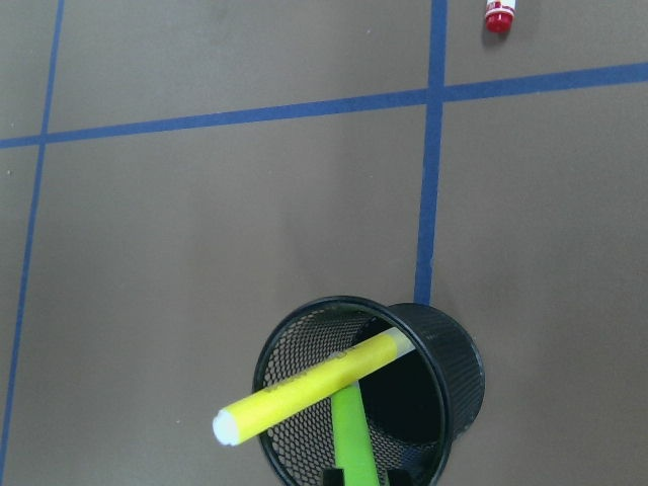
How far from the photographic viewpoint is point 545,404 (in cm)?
24.3

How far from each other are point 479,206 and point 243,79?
20.6cm

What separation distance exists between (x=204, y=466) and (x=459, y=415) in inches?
8.74

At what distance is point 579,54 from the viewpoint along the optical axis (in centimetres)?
25.2

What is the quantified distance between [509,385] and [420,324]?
66 millimetres

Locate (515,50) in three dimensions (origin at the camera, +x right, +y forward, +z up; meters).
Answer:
(0.110, 0.268, 0.110)

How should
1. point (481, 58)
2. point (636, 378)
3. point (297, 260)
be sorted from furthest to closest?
point (297, 260), point (481, 58), point (636, 378)

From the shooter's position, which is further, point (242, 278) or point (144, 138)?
point (144, 138)

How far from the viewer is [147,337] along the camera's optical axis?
38.0 cm

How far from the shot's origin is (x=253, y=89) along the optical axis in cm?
35.4

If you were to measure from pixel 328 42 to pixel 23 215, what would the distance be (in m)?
0.365

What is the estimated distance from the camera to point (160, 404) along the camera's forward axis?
366 millimetres

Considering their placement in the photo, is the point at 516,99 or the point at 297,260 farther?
the point at 297,260

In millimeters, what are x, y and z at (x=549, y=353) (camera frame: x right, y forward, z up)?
(118, 244, -59)

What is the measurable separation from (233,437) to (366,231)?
0.537 ft

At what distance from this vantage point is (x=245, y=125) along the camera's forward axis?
1.164 feet

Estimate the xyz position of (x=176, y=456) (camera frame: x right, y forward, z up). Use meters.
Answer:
(-0.112, 0.353, -0.163)

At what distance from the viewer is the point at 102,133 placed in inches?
17.06

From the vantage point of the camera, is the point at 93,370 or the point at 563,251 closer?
the point at 563,251

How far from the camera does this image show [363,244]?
299 mm

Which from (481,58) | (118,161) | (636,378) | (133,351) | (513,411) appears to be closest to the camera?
(636,378)

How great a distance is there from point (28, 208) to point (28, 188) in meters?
0.021

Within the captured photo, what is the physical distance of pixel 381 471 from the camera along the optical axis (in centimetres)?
24.8
